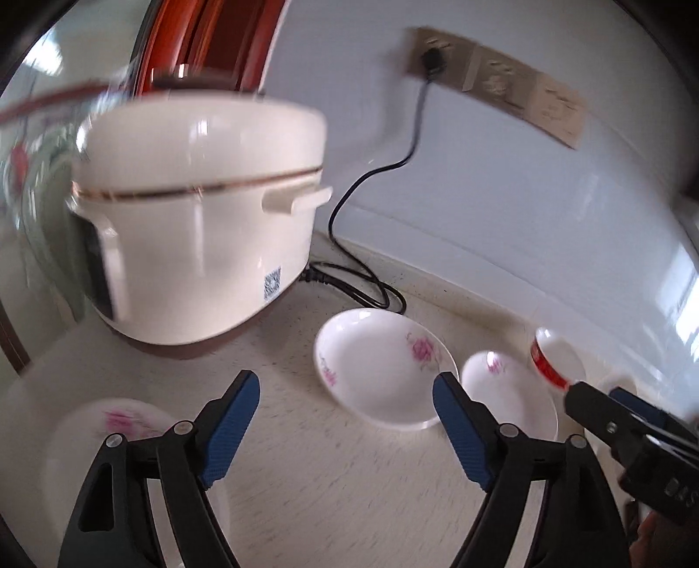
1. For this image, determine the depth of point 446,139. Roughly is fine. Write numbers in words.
Twenty-eight centimetres
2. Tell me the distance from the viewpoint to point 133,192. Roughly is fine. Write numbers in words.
Ten centimetres
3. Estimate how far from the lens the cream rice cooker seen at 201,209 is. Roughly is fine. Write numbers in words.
Twelve centimetres
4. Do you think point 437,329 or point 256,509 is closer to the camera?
Point 256,509
